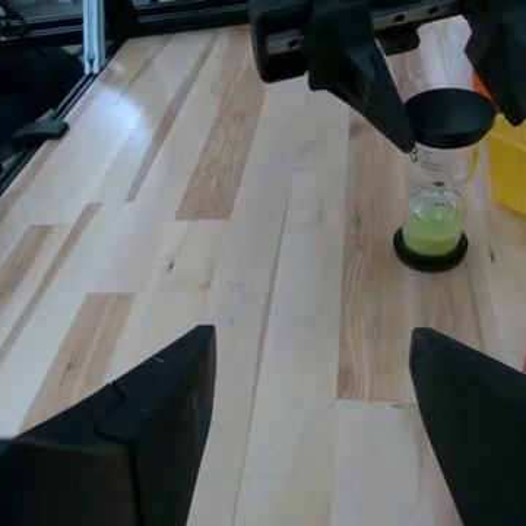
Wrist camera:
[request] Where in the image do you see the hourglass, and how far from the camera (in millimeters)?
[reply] <441, 184>, 260 millimeters
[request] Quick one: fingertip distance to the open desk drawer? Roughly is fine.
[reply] I don't see the open desk drawer anywhere in the frame.
